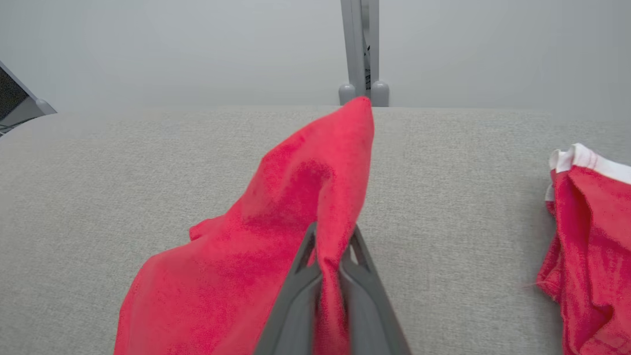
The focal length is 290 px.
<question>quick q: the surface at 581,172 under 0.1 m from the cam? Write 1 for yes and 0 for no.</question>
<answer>0</answer>
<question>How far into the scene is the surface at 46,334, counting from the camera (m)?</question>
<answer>That's 0.227 m.</answer>
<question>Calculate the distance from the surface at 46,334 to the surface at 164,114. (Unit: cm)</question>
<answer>I'd say 31.2 cm.</answer>
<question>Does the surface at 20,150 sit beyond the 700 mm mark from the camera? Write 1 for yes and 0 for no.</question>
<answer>0</answer>
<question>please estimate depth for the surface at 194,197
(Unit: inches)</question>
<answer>Approximately 11.7 in.</answer>
